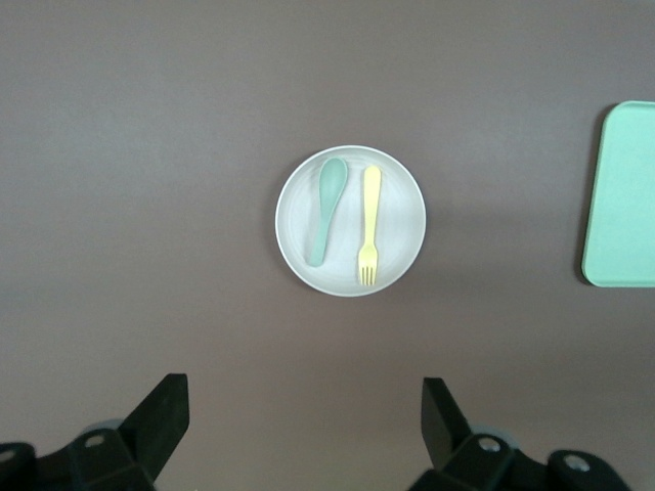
the plate near (398, 219) lateral side:
Right.
EE-frame vertical error the plate near (398, 219):
7.0 cm up.
fingertips to the plate near (398, 219) along approach axis:
39.0 cm.
